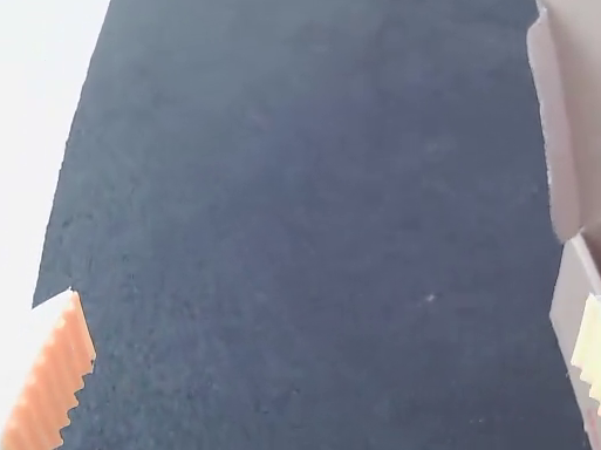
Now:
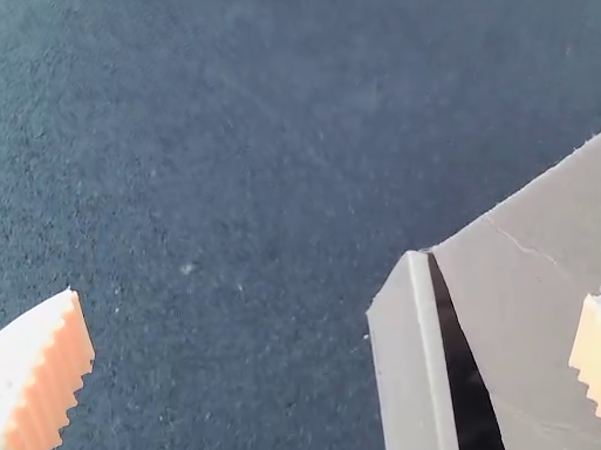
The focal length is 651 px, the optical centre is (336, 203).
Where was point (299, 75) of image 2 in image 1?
[484, 179]
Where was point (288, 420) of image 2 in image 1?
[506, 382]
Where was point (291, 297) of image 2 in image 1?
[500, 307]
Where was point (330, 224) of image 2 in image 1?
[519, 263]
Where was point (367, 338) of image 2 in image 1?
[551, 327]
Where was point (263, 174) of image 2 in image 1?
[471, 238]
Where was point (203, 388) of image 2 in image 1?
[447, 369]
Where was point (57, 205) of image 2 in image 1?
[330, 269]
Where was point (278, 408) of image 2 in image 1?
[499, 375]
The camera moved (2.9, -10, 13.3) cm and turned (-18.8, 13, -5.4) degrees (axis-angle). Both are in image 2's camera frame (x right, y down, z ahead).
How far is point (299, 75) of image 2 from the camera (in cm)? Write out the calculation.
In image 1: (484, 179)
Lens distortion: small
Without the rotation = (484, 179) rotated by (18.8, -13, 5.4) degrees = (349, -35)
Shift in y = -35 − 75 = -110 px
Pixels from centre = -35 − 203 = -238 px
Depth = (focal length × move down − pixels from centre × move ahead) / shift = (651 × (-10) − (-238) × 13.3) / (-110) = (-6510 − (-3165.4)) / (-110) = -3344.6 / (-110) = 30.4 cm
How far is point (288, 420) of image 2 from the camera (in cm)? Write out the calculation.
In image 1: (506, 382)
Lens distortion: too large to triangulate
Depth ≈ 24.7 cm
